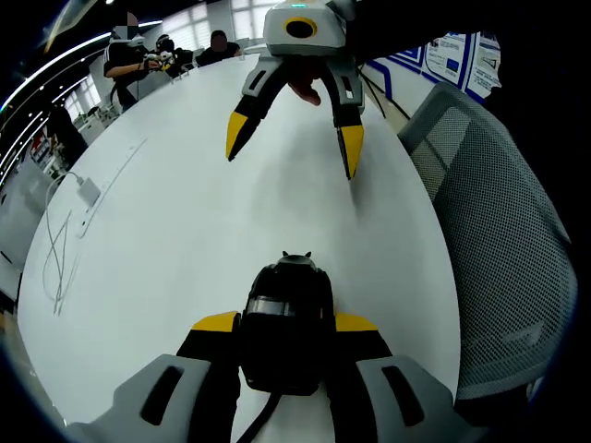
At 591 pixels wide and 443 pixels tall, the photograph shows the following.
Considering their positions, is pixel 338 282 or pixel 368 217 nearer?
pixel 338 282

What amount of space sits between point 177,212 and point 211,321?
0.595 feet

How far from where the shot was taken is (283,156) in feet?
0.889

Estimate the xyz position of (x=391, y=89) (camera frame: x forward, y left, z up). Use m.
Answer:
(2.102, -1.490, 1.986)

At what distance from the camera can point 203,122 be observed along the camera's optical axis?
36.7 cm

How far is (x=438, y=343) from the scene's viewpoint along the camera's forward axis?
12.5cm

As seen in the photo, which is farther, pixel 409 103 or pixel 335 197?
pixel 409 103

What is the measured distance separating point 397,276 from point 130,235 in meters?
0.331

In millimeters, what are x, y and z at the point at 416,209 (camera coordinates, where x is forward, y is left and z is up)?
(214, -162, 20)

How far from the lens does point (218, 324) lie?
0.085 metres

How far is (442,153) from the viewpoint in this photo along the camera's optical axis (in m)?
0.231

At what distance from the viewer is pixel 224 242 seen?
19.6cm

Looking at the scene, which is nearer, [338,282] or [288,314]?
[288,314]

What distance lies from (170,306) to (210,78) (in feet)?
3.220

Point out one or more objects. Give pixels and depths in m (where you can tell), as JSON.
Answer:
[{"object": "black tape measure", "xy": [287, 318], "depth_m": 0.076}, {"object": "mesh chair", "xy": [503, 250]}]

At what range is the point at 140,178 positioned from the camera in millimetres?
271

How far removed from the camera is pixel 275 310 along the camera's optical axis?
78 millimetres

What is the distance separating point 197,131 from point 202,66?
4.733ft
